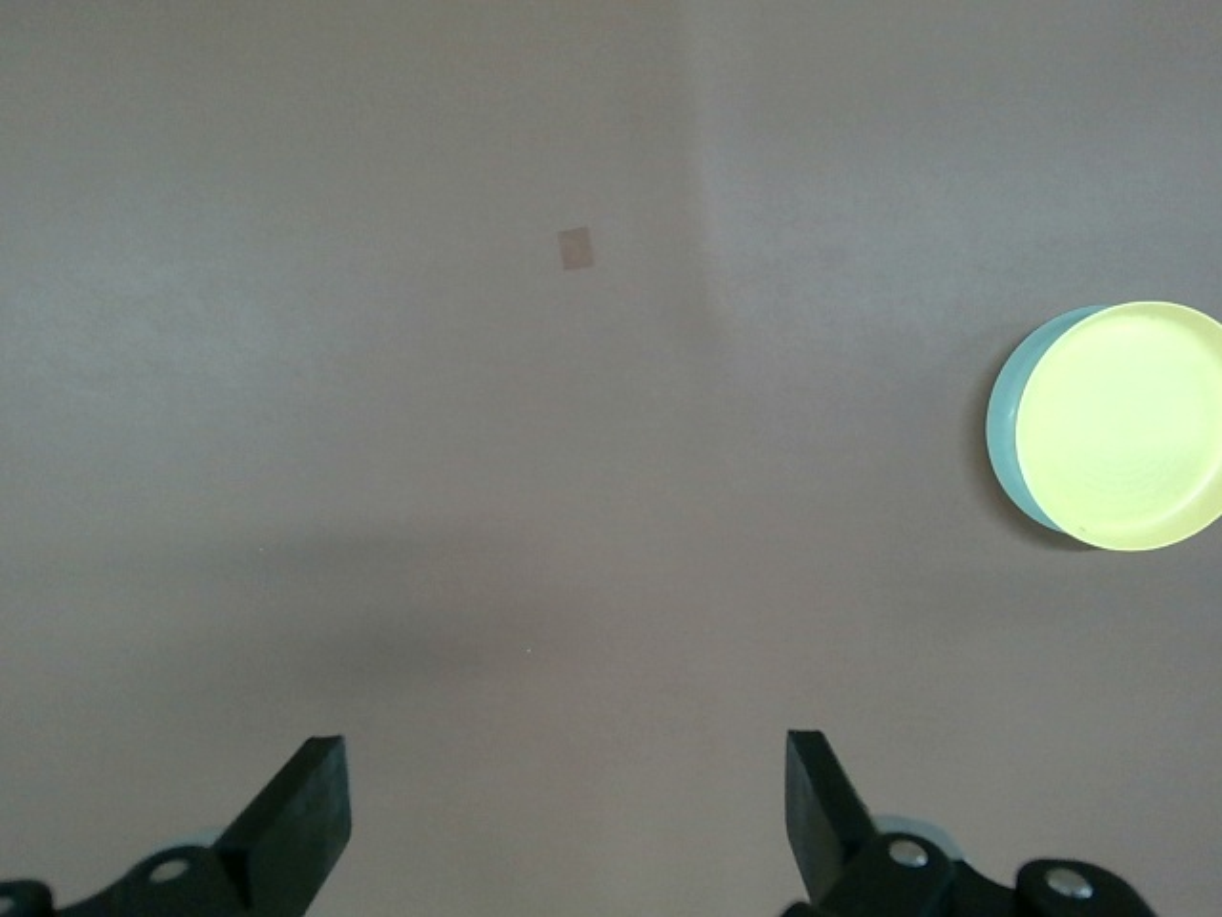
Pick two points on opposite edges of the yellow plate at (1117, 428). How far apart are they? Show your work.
Actual size: about 18.5 cm
Edge pixels: (1118, 306), (1118, 549)
Size in the image = 549 - 306 = 243 px
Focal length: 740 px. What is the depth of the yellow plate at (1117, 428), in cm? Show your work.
Distance = focal length * actual size / size in the image = 740 * 18.5 / 243 = 56.3 cm
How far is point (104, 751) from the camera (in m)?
0.607
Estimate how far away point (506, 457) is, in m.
0.579
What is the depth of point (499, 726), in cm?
60.4
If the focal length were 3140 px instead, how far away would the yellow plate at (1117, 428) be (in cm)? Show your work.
Distance = focal length * actual size / size in the image = 3140 * 18.5 / 243 = 239.1 cm
